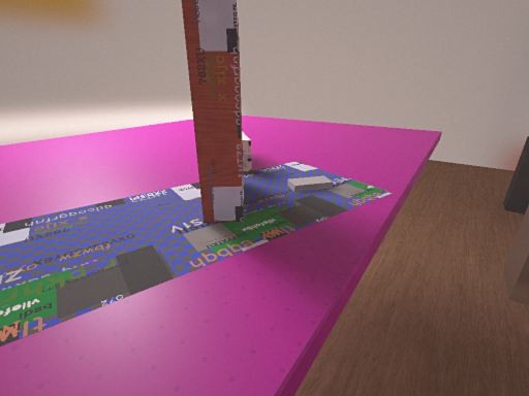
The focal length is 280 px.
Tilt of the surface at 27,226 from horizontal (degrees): 0
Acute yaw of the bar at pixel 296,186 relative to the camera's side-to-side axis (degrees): 15
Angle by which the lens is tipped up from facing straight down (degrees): 67
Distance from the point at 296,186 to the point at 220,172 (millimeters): 151
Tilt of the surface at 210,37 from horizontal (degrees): 90
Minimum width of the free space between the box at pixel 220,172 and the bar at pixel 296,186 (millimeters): 73
